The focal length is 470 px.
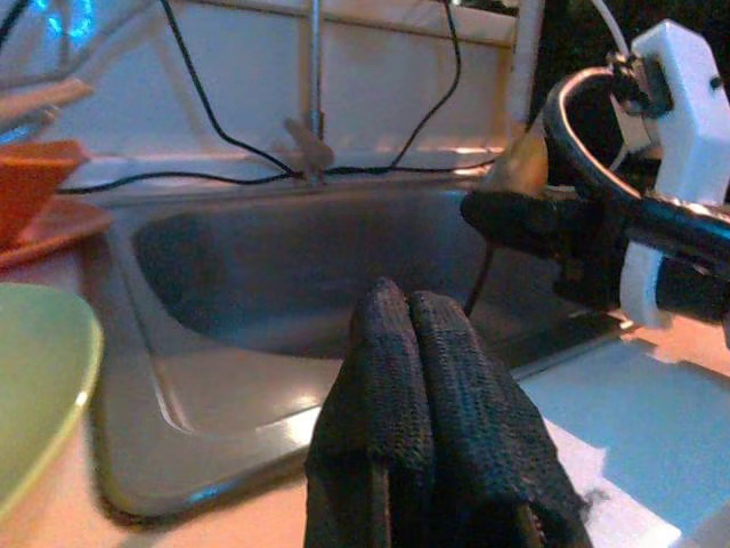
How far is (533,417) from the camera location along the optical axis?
0.064 m

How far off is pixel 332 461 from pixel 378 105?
60.9 cm

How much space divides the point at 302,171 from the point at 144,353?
16.26 inches

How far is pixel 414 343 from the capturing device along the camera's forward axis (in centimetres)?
7.3

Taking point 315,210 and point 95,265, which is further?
point 315,210

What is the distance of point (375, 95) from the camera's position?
1.996 ft

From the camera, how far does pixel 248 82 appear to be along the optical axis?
1.684 feet

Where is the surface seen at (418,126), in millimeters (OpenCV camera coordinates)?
(68, -210, 660)

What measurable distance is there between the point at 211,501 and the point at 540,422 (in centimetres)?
10.6

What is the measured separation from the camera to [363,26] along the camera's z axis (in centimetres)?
56.1

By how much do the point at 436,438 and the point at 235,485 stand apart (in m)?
0.098

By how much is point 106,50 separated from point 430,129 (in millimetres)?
416

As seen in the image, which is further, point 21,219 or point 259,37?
point 259,37

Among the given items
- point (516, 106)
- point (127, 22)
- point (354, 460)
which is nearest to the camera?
point (354, 460)

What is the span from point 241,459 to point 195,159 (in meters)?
0.442

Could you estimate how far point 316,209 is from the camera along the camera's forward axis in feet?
1.714

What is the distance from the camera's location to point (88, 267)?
0.294 meters

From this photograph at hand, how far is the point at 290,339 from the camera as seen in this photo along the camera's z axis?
524 millimetres

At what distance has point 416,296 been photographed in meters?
0.088

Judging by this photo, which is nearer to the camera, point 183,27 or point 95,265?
point 95,265

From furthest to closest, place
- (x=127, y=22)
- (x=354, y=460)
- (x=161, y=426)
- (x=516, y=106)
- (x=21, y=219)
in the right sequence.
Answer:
1. (x=516, y=106)
2. (x=127, y=22)
3. (x=21, y=219)
4. (x=161, y=426)
5. (x=354, y=460)

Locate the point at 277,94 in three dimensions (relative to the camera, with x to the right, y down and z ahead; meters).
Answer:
(-0.107, -0.208, 0.536)

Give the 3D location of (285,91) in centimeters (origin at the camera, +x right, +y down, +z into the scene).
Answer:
(-9.8, -21.2, 54.0)
